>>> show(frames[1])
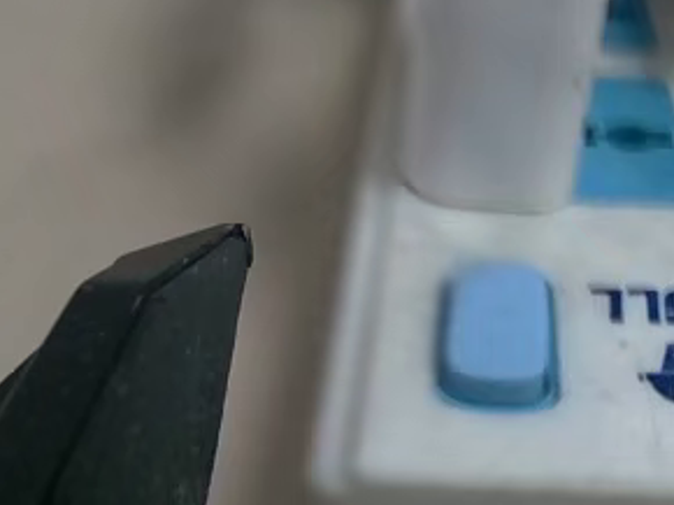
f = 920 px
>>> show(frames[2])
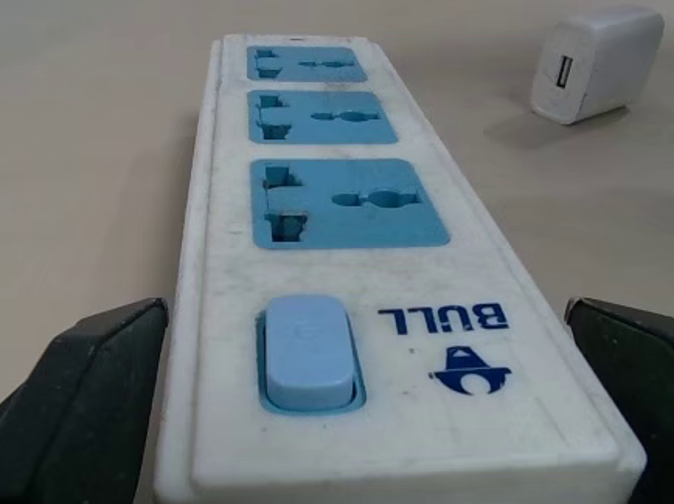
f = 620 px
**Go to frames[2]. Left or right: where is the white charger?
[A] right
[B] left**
A

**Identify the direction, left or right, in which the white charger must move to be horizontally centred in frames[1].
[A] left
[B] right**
A

